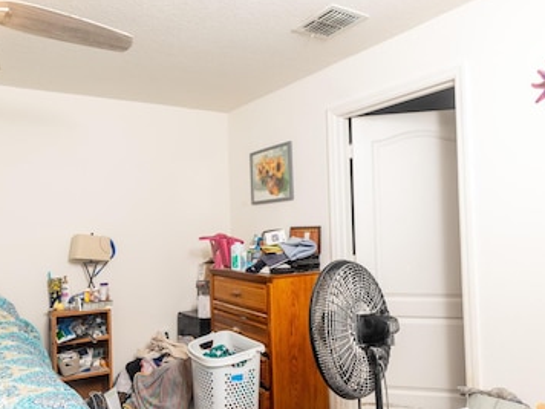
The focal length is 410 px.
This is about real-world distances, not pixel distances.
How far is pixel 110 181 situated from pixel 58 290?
884 millimetres

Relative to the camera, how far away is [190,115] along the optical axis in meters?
3.41

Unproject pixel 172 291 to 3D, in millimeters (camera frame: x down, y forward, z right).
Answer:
(708, 3168, -823)

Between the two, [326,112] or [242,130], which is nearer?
[326,112]

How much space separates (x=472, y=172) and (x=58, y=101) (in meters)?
2.64

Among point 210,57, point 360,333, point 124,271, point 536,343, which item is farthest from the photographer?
point 124,271

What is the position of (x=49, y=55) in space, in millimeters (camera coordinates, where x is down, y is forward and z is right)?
(-852, 2193, -1282)

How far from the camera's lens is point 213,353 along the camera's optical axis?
2326 millimetres

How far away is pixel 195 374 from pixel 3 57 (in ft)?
6.96

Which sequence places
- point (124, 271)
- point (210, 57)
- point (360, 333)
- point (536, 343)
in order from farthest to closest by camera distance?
point (124, 271) > point (210, 57) > point (536, 343) > point (360, 333)

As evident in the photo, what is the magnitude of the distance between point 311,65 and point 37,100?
190 cm

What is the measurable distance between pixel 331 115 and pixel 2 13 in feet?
6.18

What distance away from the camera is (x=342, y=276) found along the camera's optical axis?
4.34 feet

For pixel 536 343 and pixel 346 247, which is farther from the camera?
pixel 346 247

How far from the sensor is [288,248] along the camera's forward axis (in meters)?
2.56

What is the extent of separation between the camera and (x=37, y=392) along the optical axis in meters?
1.22

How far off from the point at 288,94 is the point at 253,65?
485mm

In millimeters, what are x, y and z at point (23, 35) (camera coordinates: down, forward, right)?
(-866, 1948, -1281)

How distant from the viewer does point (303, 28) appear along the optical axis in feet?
7.04

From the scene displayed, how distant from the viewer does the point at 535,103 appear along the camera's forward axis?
6.07ft

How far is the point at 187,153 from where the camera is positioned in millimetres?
3370

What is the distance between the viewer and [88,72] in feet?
8.13

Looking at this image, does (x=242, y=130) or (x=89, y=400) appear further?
(x=242, y=130)
